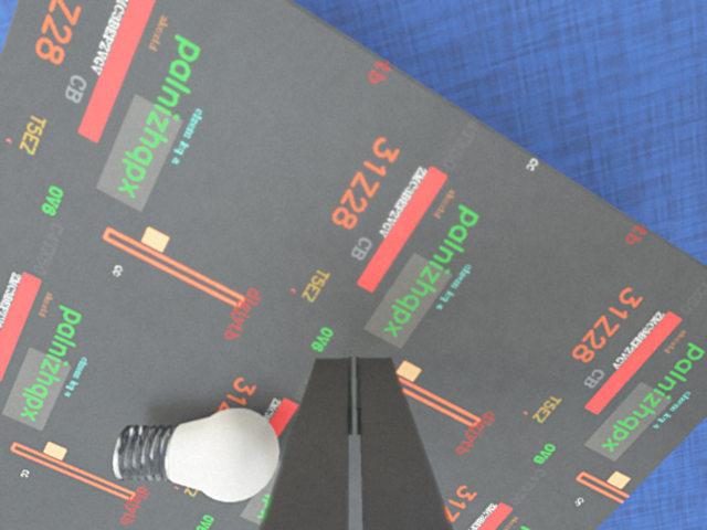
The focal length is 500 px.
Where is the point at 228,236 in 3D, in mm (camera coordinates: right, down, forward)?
(-26, -6, 106)

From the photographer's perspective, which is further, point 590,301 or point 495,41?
point 495,41

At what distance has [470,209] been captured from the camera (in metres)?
0.104

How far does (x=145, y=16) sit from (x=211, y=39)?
0.012 meters

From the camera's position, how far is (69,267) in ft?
0.355

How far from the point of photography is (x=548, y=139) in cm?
17.2

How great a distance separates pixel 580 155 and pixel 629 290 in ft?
0.259

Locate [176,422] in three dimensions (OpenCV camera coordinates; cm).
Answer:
(-4.3, 3.8, 12.2)

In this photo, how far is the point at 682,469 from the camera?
0.220m

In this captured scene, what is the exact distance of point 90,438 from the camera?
0.123m

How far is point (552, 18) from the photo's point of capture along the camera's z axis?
0.522ft

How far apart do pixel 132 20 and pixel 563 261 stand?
9.7cm

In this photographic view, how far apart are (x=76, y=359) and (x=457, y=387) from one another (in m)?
0.089

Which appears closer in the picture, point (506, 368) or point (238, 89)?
point (238, 89)

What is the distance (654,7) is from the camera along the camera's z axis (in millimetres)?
158

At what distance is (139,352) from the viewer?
0.115 metres

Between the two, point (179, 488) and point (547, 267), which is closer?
point (547, 267)
